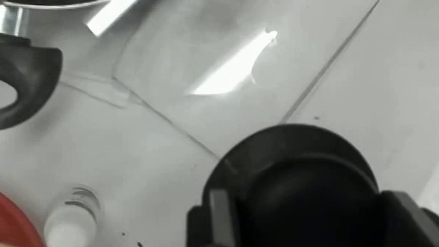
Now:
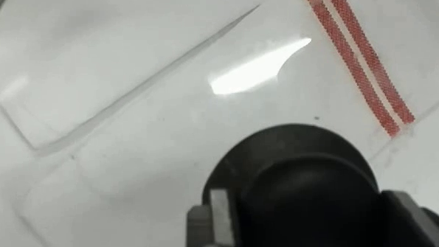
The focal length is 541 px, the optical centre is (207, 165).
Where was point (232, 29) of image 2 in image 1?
[364, 24]
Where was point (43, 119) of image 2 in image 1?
[233, 145]
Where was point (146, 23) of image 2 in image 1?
[292, 44]
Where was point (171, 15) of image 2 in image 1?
[311, 30]
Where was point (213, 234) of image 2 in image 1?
on the gripper
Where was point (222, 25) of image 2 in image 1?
[355, 23]
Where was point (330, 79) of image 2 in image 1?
out of view
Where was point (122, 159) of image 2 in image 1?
hidden
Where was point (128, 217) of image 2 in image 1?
hidden
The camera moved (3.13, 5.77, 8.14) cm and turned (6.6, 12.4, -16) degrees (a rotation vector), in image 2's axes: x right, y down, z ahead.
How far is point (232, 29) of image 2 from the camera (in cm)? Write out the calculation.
Same point in image 1: (364, 24)
Lens distortion: small
Without the rotation = (364, 24) rotated by (-6.6, -12.4, 16) degrees = (264, 123)
Parallax in y = 123 - 29 = 94 px
Pixels from centre = 123 - 165 = -42 px
Depth = (focal length × move down - pixels from centre × move ahead) / parallax = (541 × 5.77 - (-42) × 8.14) / 94 = (3121.57 - (-341.88)) / 94 = 3463.45 / 94 = 36.8 cm
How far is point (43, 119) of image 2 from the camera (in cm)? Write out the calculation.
Same point in image 1: (233, 145)
Lens distortion: small
Without the rotation = (233, 145) rotated by (-6.6, -12.4, 16) degrees = (112, 199)
Parallax in y = 199 - 119 = 80 px
Pixels from centre = 199 - 165 = 34 px
Depth = (focal length × move down - pixels from centre × move ahead) / parallax = (541 × 5.77 - 34 × 8.14) / 80 = (3121.57 - 276.76) / 80 = 2844.81 / 80 = 35.6 cm
